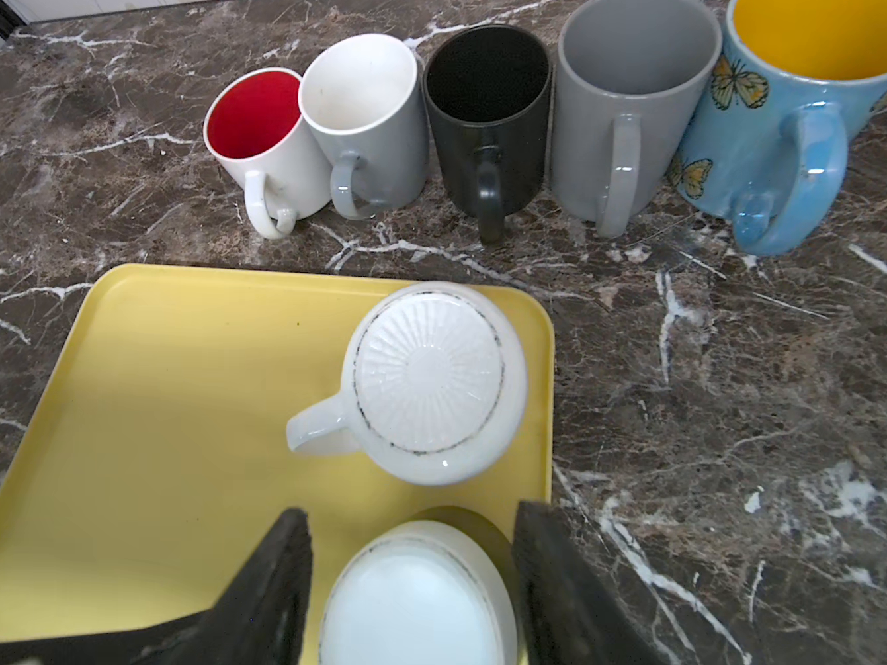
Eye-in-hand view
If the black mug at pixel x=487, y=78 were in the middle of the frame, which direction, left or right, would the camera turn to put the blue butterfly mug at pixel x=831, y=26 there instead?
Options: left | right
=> right
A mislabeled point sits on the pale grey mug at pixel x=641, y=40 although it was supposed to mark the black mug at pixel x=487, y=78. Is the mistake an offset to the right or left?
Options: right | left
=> right
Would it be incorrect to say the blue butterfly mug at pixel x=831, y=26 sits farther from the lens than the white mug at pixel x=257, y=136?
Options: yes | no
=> yes
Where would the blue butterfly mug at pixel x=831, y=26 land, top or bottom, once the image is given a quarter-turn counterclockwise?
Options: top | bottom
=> top
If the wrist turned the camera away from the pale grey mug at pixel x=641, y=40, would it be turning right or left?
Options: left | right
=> left
